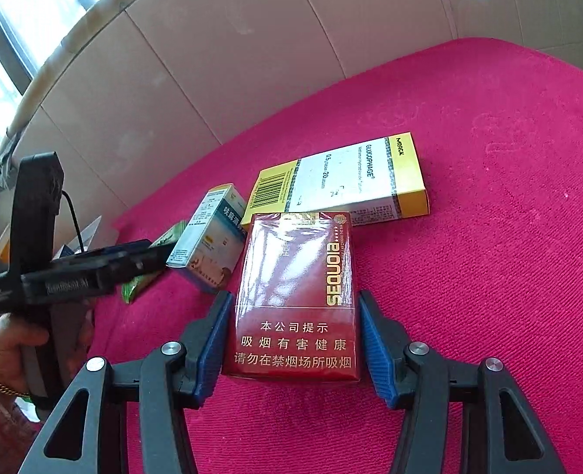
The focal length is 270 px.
Between the spot at (193, 116) and the spot at (399, 423), the nearer to the camera turns out to be the spot at (399, 423).
Seen from the camera, of the spot at (420, 62) and the spot at (299, 179) the further one is the spot at (420, 62).
Along the camera's viewing axis, the spot at (462, 142) is 6 inches out.
Measured in 3D, the distance from the spot at (193, 116) to the spot at (162, 61) is 4 inches.
